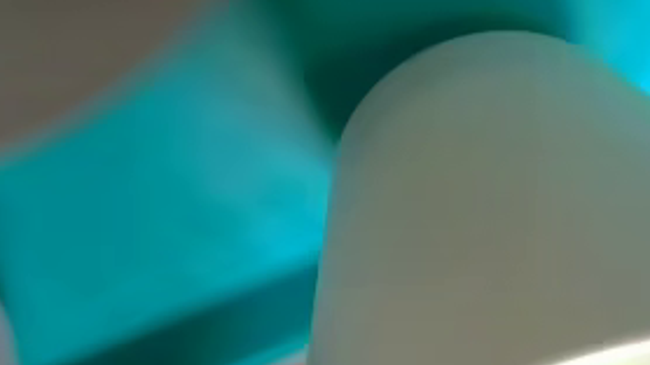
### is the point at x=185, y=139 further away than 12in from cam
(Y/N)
N

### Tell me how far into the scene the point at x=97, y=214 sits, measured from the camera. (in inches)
6.4in

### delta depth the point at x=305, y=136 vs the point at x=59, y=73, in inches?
2.5in

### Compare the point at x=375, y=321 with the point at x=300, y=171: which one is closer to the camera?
the point at x=375, y=321

